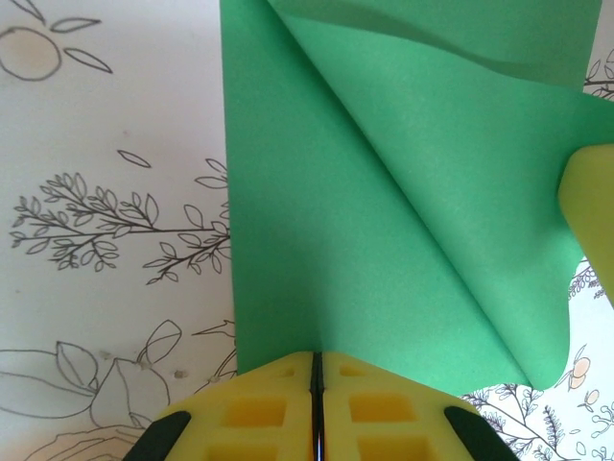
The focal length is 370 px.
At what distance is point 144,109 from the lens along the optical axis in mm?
66

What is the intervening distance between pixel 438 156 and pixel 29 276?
0.274ft

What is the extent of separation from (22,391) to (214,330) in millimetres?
37

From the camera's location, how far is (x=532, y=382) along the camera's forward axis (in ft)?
0.417

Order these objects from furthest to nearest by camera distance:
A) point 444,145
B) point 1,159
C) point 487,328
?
point 487,328 > point 444,145 > point 1,159

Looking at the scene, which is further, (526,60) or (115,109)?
(526,60)

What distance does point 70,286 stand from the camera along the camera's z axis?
0.069m

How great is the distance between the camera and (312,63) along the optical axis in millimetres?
74

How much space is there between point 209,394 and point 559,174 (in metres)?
0.094

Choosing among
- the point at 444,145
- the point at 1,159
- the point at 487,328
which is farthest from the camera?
the point at 487,328

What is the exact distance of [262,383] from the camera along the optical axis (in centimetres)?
7.3

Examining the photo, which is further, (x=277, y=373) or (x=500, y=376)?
(x=500, y=376)

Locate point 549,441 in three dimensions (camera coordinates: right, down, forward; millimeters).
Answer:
(94, 82, 145)

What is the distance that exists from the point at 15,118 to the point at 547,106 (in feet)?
0.351

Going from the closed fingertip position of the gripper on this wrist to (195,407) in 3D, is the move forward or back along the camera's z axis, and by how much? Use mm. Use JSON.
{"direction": "back", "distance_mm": 29}

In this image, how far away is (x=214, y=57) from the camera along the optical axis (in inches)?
2.69

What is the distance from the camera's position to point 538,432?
0.461ft

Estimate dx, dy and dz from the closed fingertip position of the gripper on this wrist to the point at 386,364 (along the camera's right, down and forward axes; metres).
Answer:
(0.019, 0.002, 0.007)

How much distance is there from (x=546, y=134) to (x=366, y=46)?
49mm

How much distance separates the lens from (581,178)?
0.276 feet

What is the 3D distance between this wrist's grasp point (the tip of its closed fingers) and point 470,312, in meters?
0.047

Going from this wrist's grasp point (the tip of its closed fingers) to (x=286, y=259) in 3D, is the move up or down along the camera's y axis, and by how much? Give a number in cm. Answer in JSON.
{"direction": "up", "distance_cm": 2.8}

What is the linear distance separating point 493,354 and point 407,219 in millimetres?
59

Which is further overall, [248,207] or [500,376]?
[500,376]

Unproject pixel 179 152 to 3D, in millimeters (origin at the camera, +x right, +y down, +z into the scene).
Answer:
(-25, -15, 70)

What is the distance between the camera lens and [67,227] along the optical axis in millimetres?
67

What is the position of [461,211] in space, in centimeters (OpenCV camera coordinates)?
(3.5, -0.5, 8.7)
